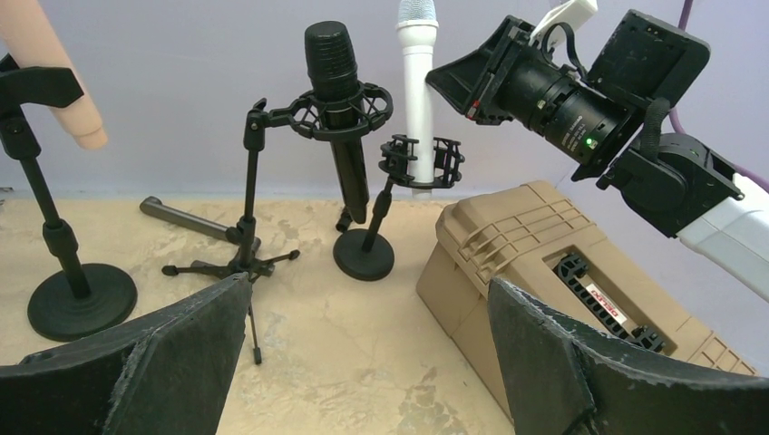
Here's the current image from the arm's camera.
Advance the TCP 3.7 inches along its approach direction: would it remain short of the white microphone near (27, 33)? Yep.
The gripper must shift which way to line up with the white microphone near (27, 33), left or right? Going by the photo, left.
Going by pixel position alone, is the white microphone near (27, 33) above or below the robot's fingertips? The white microphone near (27, 33) appears above the robot's fingertips in the picture.
